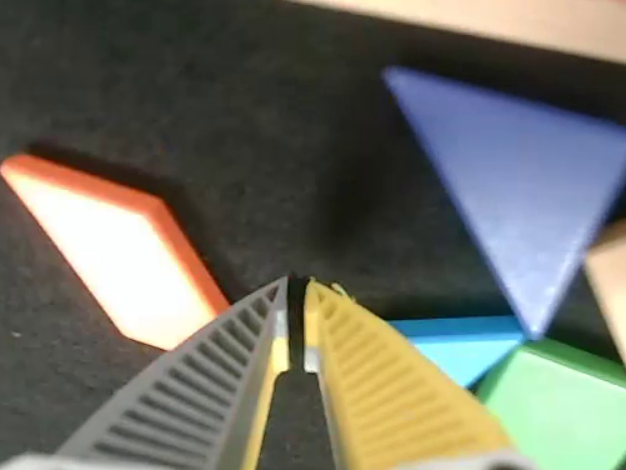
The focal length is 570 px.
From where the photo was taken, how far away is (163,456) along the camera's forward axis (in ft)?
0.265

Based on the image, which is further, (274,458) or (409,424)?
(274,458)

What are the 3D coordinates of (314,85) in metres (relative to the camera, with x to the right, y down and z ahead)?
(0.000, -0.030, 0.112)

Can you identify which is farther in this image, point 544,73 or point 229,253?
point 229,253

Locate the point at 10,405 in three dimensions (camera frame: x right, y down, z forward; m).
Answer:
(-0.089, 0.050, 0.172)

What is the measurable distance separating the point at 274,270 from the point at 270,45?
0.052m

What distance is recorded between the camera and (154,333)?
0.483 feet

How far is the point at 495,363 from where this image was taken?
137 millimetres

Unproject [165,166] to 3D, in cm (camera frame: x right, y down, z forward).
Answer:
(-3.3, -1.5, 12.7)

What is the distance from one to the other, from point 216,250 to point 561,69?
0.272ft

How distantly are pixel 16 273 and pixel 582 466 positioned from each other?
0.495 ft

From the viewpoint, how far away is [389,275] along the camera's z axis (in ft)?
0.427

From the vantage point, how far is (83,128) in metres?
0.125

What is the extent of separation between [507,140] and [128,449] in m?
0.081

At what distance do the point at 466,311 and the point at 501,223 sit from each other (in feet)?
0.096

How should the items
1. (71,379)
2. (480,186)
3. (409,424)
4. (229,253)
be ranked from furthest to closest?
1. (71,379)
2. (229,253)
3. (480,186)
4. (409,424)

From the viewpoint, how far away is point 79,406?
16.7 cm

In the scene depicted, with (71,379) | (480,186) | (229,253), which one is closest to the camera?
(480,186)

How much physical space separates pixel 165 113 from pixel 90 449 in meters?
0.067

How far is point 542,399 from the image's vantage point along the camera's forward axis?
0.136 m

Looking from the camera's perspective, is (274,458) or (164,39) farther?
(274,458)

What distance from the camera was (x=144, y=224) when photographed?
0.428ft

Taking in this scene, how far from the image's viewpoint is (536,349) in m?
0.131
